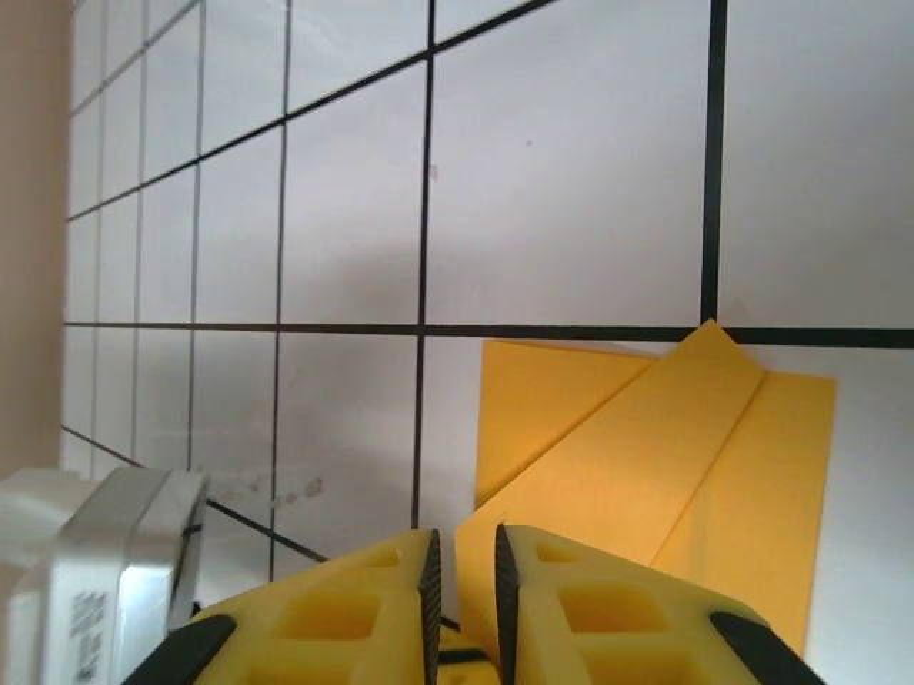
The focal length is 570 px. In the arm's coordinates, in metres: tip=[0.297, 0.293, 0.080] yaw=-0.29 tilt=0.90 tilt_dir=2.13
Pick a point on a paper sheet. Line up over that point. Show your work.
Paper sheet: pixel (671, 457)
Spot straight below the gripper: (653, 497)
Offset right in the image ~ 0.005 m
Offset up in the image ~ 0.010 m
Image right, in the arm's axes = (cos(yaw), sin(yaw)) = (cos(-0.29), sin(-0.29)) = (0.958, -0.286)
Image up, in the arm's axes = (-sin(yaw), cos(yaw)) = (0.286, 0.958)
Move = offset right * image right + offset up * image up = 0.005 * (0.958, -0.286) + 0.010 * (0.286, 0.958) = (0.008, 0.008) m
Target = tip + move = (0.297, 0.293) + (0.008, 0.008) = (0.305, 0.301) m
Length of the move = sqrt(0.008**2 + 0.008**2) = 0.011 m
Lined up already (within 0.02 m)? 0.011 < 0.02, so yes
